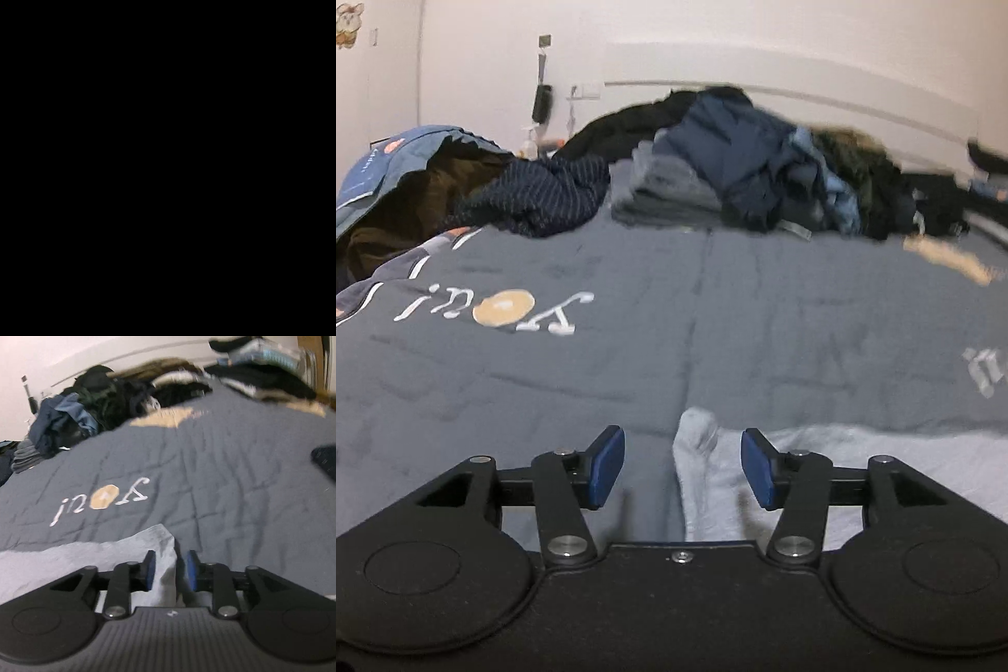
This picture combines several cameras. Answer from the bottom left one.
Tell me if the spot at (107, 504) is nearer to the camera than 20 cm. Yes or no?
Answer:
no
So how far away from us is the spot at (120, 349) in this picture (cm)? Tell me briefly.
Answer:
Maybe 109.1 cm.
In terms of depth, which comes first from the camera: the spot at (104, 353) or the spot at (20, 545)? Tell me briefly.
Answer:
The spot at (20, 545), I think.
Say the depth of the spot at (258, 544). (Unit: cm) Tell me briefly.
Answer:
19.9 cm, roughly.
Report the depth value at the spot at (206, 417). (Unit: cm) Answer in a sentence.
Answer:
It's roughly 51.6 cm from the lens.
